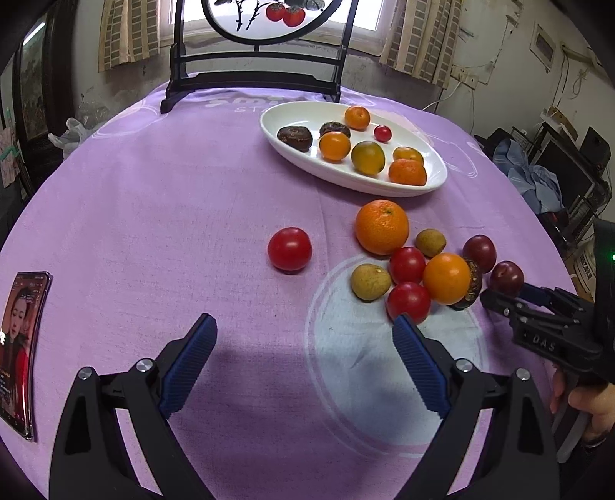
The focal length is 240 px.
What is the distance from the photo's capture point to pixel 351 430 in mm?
107

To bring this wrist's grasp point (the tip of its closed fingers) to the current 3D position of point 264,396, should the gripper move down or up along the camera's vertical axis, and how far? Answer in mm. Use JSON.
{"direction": "down", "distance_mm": 46}

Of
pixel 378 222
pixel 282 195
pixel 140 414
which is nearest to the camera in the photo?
pixel 140 414

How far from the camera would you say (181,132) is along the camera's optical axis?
27.8cm

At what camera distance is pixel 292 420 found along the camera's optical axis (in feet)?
0.355

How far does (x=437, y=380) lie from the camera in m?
0.064

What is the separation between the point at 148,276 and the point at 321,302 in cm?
12.7

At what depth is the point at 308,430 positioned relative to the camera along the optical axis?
0.105 metres

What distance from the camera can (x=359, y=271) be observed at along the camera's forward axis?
6.17 inches

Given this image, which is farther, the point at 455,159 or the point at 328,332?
the point at 455,159

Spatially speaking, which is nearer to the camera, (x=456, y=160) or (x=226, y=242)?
(x=226, y=242)

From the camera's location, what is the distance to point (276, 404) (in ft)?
0.371

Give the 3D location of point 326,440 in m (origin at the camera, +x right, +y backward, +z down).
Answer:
(0.013, -0.102, 0.106)

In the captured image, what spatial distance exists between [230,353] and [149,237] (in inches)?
4.65

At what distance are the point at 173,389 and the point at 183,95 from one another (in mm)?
567

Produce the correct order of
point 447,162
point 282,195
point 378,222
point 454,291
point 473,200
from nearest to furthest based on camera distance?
1. point 454,291
2. point 378,222
3. point 282,195
4. point 473,200
5. point 447,162

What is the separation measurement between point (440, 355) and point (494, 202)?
378 mm

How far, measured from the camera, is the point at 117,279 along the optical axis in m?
0.138

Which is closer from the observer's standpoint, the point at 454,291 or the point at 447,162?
the point at 454,291

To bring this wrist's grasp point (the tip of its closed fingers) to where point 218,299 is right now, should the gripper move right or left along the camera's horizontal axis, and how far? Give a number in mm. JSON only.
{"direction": "left", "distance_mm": 56}

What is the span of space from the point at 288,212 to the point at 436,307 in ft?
0.492

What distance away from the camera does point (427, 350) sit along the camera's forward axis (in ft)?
0.257

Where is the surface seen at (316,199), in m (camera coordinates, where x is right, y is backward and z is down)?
(0.012, -0.222, -0.051)

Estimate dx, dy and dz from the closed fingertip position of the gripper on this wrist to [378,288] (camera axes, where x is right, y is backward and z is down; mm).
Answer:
(50, -20, -11)

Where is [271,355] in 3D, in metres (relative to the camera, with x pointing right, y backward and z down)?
(-0.019, -0.131, 0.061)

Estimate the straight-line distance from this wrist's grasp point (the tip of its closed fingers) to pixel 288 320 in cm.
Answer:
2.1

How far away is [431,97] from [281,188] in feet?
3.866
